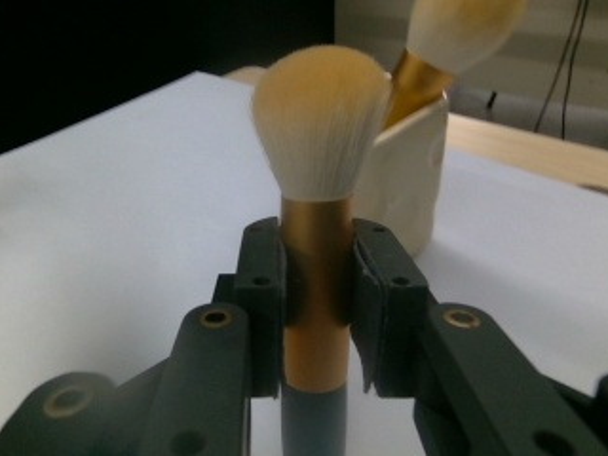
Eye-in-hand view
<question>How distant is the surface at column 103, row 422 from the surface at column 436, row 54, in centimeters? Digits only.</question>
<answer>20.8</answer>
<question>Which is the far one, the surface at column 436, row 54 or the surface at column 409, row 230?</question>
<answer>surface at column 409, row 230</answer>
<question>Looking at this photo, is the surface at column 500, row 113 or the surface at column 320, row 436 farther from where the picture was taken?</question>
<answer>surface at column 500, row 113</answer>
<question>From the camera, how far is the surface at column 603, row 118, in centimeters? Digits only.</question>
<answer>130.9</answer>
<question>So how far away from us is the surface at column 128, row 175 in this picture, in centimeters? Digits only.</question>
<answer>41.7</answer>
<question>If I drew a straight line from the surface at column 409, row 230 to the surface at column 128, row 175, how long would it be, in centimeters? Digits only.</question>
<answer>29.9</answer>
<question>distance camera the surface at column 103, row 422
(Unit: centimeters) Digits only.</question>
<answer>5.3</answer>
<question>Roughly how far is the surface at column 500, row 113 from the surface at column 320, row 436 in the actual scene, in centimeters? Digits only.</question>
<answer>190.2</answer>
